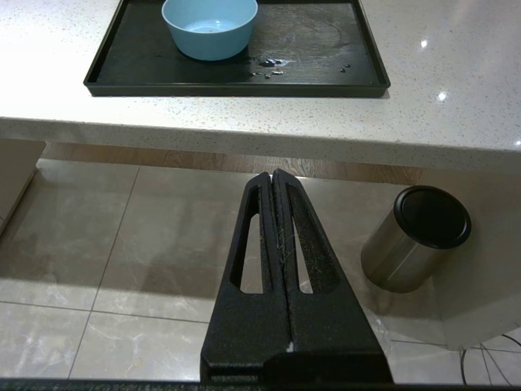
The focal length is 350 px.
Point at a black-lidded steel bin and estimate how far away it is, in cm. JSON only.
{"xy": [414, 239], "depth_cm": 92.6}
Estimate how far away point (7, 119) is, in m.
0.410
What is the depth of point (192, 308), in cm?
112.4
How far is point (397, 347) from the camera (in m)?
1.054
